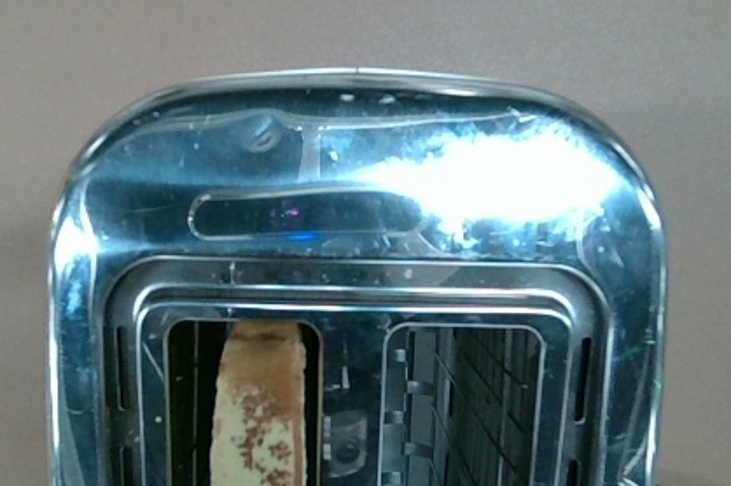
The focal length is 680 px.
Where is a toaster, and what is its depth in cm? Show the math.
Location: (455, 233)
Opposite edges: (49, 324), (659, 392)
Apparent size = sqrt((659 - 49)^2 + (392 - 324)^2) = 614 px
Physical size ≈ 14.6 cm
Depth = focal length * physical size / apparent size = 680 * 14.6 / 614 = 16.2 cm
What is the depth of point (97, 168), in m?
0.15
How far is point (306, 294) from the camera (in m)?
0.16
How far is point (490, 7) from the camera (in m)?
0.32
